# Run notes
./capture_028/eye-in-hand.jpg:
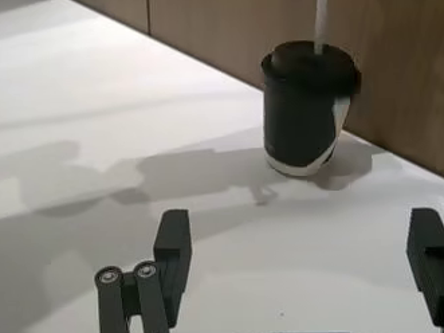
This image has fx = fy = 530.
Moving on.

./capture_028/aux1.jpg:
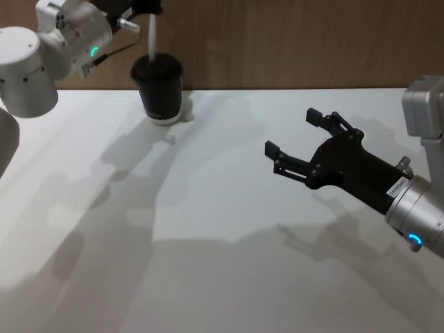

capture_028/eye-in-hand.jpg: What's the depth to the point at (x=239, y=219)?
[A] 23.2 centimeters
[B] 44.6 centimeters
[B]
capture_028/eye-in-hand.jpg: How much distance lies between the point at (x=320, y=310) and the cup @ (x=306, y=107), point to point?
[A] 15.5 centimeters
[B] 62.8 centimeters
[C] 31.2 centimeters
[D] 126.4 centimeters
[A]
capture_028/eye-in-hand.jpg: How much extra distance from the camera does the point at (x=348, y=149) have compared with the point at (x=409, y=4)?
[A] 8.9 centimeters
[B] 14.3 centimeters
[A]
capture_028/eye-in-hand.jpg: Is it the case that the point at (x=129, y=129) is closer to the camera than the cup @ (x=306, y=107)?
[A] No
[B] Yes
[A]
